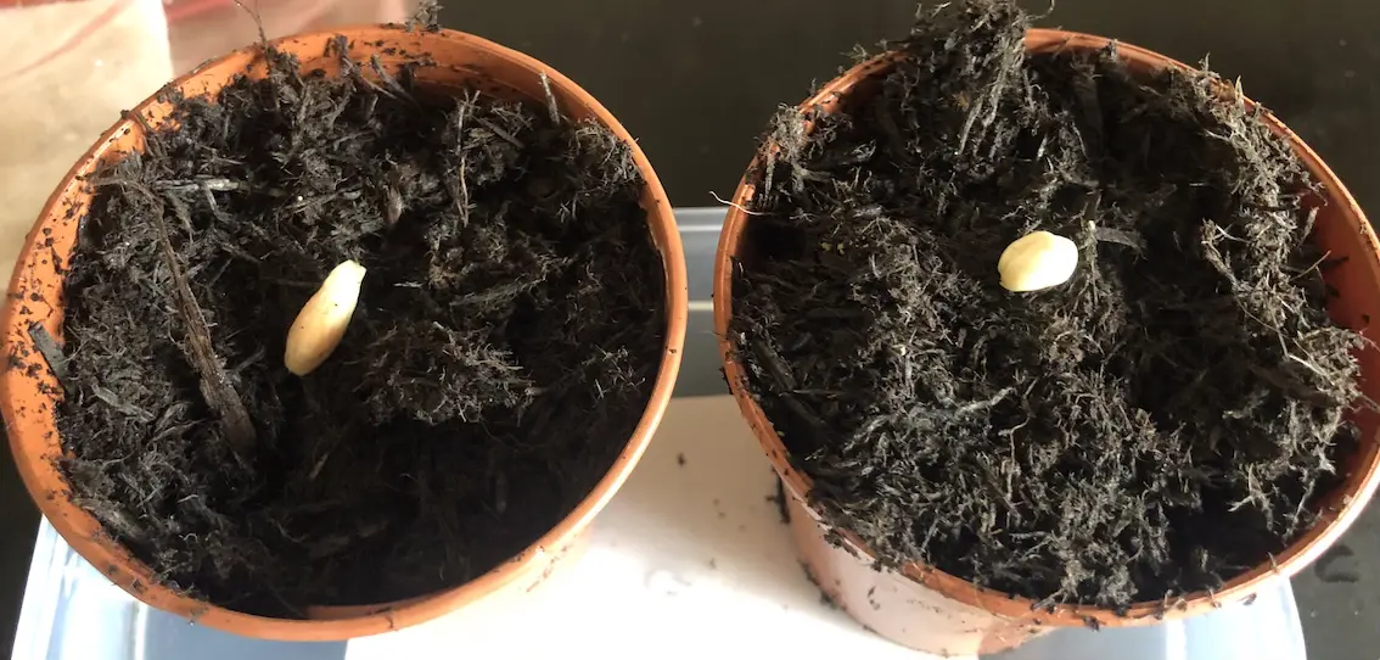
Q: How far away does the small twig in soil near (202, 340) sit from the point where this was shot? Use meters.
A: 0.155
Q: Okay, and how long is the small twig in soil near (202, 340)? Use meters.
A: 0.037
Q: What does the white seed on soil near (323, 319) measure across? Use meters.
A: 0.006
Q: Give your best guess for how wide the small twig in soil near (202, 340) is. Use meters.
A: 0.004
